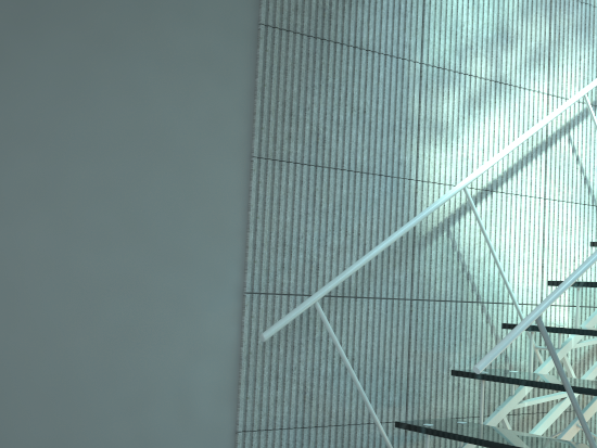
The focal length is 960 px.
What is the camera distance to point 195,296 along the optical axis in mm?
2766

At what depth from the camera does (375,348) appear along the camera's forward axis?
3.12 metres

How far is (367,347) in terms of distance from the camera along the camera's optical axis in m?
3.10

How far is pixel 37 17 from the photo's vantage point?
253cm

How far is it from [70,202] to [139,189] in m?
0.20

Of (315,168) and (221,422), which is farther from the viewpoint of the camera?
(315,168)

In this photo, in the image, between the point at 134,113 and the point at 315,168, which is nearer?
the point at 134,113

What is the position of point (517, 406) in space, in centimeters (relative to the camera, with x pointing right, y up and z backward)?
(73, -61, -318)

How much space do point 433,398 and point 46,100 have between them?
1.61m

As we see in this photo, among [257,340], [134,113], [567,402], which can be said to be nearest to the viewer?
[134,113]

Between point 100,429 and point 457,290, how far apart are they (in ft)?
4.42

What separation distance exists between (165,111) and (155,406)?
821mm

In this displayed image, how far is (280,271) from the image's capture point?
292 cm

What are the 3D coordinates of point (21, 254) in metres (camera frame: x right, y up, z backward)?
(-0.70, -0.08, -2.49)

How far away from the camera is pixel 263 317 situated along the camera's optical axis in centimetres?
288

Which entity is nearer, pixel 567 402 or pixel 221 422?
pixel 221 422

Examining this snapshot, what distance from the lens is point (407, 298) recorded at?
10.5 feet

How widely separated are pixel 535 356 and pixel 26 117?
2048 mm

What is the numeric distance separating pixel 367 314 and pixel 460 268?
0.44 metres

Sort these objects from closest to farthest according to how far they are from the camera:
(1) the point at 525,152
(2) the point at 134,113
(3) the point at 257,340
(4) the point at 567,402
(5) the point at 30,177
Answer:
(5) the point at 30,177 → (2) the point at 134,113 → (3) the point at 257,340 → (4) the point at 567,402 → (1) the point at 525,152

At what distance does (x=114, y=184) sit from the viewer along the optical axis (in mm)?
2636

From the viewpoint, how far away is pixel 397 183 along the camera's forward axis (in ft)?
10.5

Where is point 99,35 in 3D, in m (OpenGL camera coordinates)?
(-0.53, 0.51, -2.62)
